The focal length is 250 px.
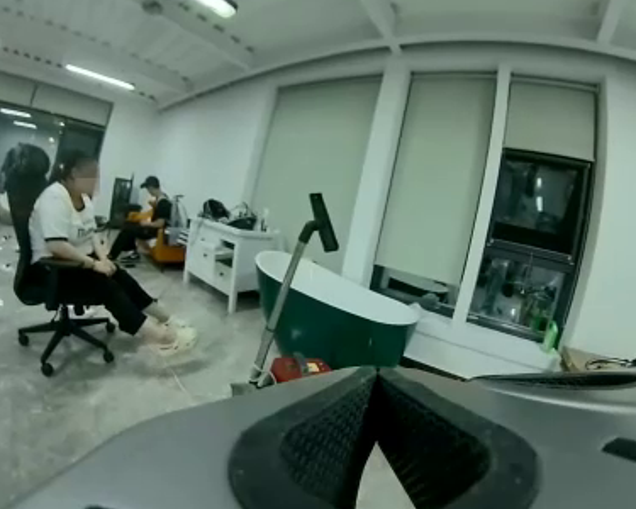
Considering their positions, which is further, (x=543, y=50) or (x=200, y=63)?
(x=200, y=63)

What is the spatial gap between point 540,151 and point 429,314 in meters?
1.595

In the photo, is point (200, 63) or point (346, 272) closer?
point (346, 272)

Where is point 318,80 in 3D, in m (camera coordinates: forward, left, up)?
(2.585, 0.071, 1.970)

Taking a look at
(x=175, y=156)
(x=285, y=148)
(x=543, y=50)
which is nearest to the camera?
(x=543, y=50)

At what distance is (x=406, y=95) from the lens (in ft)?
6.515

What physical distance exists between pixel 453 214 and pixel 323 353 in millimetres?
1429

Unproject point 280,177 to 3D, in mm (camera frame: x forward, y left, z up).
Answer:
(2893, 442, 877)

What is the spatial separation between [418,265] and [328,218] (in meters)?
1.396

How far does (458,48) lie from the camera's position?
1536mm

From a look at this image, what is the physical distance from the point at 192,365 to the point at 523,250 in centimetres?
244.3

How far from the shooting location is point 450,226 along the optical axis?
1825mm

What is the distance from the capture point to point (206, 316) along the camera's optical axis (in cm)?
223.4

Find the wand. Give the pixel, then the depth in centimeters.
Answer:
[280,302], 90.2 centimeters

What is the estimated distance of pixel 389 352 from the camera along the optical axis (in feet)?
4.970

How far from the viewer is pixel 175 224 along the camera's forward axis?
324.9cm

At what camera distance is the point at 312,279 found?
2.169 m

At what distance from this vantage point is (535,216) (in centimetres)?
149.1
